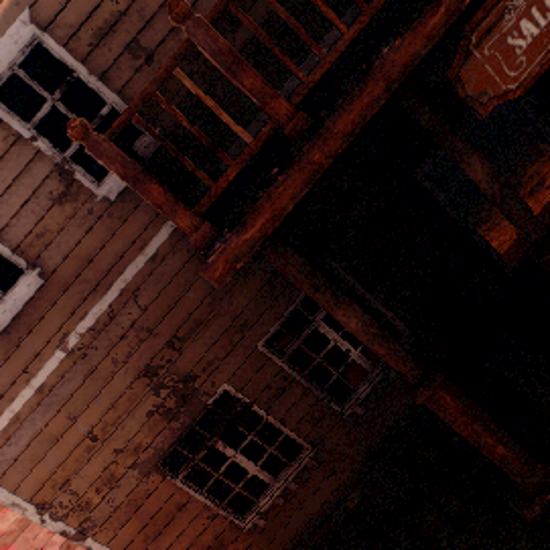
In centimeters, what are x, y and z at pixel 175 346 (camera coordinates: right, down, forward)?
(-113, 91, 802)

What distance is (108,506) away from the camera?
8208mm

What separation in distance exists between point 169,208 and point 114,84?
338cm

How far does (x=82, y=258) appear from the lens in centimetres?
775

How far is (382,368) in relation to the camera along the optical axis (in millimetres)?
8331

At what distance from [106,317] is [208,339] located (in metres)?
1.16

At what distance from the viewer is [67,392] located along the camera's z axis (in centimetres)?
794

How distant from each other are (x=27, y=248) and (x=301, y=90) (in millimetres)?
4246

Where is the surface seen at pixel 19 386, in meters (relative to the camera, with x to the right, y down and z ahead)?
(-2.85, 1.35, 7.88)

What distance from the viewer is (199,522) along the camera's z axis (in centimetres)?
839

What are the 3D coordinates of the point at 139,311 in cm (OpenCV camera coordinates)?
(-151, 49, 790)

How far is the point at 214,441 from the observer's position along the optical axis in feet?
27.2

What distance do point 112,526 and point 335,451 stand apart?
2.96 m

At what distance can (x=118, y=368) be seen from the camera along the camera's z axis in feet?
26.1

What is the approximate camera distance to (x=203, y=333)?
8024 mm

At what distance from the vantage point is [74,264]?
7752 mm

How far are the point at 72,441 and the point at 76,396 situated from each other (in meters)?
0.56
